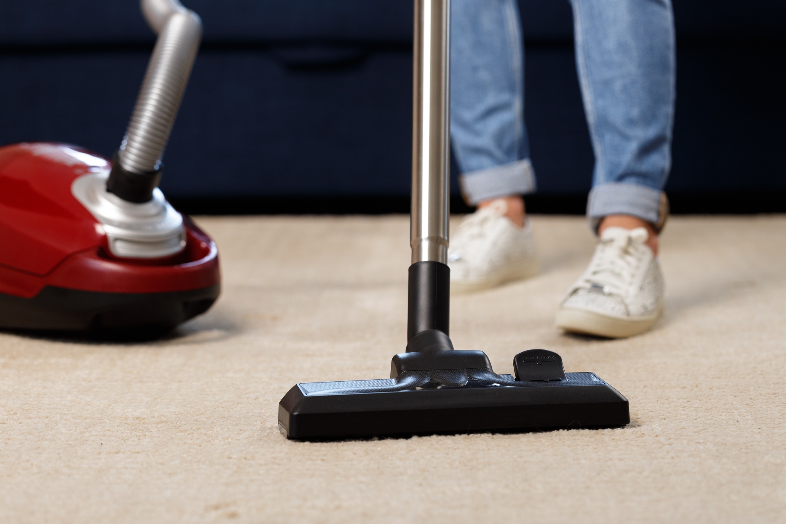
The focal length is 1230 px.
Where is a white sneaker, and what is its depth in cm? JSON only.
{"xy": [615, 288], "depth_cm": 129.8}
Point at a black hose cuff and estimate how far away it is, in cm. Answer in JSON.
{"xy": [132, 183], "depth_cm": 121.3}
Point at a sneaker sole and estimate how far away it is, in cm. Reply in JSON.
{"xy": [602, 323], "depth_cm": 126.5}
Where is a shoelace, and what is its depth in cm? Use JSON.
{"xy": [614, 263], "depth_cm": 132.6}
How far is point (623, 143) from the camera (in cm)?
138.4
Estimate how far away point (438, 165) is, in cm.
102.9
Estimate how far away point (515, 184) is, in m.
1.63
